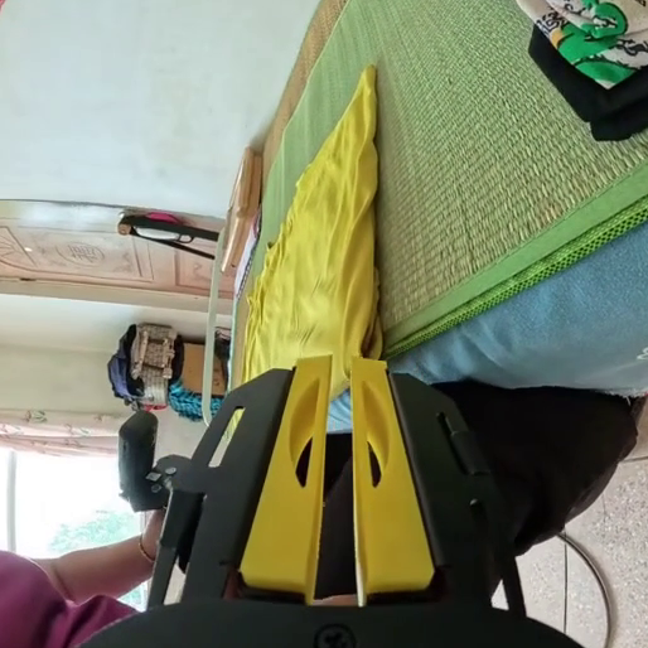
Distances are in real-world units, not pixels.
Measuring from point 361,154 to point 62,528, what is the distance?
12.999 feet

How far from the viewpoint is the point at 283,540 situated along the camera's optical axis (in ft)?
0.200

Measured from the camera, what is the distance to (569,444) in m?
0.228

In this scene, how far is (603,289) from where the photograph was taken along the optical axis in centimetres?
13.3

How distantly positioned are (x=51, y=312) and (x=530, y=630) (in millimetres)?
3183

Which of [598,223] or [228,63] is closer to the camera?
[598,223]

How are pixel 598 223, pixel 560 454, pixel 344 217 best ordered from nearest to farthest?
pixel 598 223 < pixel 560 454 < pixel 344 217

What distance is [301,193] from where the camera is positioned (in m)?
0.613

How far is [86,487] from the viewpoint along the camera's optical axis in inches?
106.87

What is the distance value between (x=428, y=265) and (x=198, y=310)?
2.498 metres

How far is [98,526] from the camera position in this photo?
264.6 centimetres

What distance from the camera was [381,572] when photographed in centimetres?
5.5

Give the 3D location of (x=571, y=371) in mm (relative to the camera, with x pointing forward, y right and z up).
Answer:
(193, 160, -26)

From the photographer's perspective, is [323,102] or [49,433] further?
[49,433]

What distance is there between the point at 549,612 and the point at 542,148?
0.875m

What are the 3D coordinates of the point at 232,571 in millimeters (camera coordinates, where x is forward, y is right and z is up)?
(54, -18, -46)

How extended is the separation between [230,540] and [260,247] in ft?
3.321

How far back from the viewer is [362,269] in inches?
12.04

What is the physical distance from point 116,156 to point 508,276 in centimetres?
153.1

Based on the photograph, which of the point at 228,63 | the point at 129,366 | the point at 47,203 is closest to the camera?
the point at 228,63

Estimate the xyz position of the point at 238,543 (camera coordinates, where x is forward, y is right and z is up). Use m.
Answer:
(0.059, -0.017, -0.042)

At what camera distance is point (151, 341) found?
8.326ft

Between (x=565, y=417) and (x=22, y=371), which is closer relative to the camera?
(x=565, y=417)
